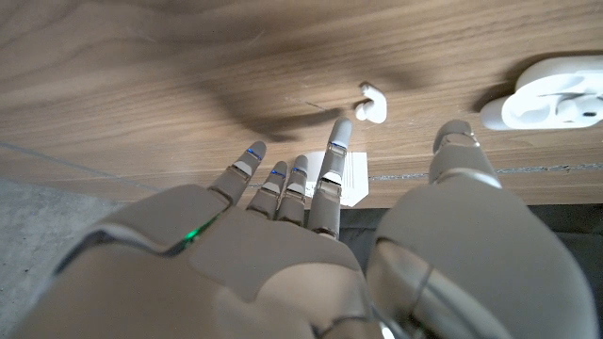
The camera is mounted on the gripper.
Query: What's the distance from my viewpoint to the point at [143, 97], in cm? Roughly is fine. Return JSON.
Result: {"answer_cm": 16}
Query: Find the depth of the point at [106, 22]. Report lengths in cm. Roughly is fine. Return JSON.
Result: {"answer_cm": 11}
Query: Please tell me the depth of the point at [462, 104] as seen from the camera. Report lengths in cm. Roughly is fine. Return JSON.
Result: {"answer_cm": 16}
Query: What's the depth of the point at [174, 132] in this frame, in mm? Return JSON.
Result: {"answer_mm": 208}
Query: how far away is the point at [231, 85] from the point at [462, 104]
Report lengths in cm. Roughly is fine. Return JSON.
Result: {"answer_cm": 17}
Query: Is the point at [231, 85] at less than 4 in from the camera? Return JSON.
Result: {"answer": false}
